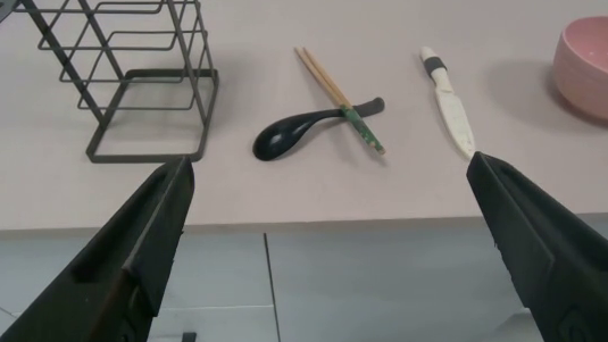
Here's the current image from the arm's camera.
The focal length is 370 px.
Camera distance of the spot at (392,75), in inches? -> Looks like 19.3 in.
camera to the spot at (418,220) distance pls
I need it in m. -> 0.344 m, roughly.
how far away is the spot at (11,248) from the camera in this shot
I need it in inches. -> 14.3 in or so.
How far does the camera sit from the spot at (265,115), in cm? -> 42.9 cm or so.
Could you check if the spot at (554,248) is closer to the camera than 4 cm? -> No
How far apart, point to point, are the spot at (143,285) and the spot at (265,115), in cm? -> ~35.6 cm
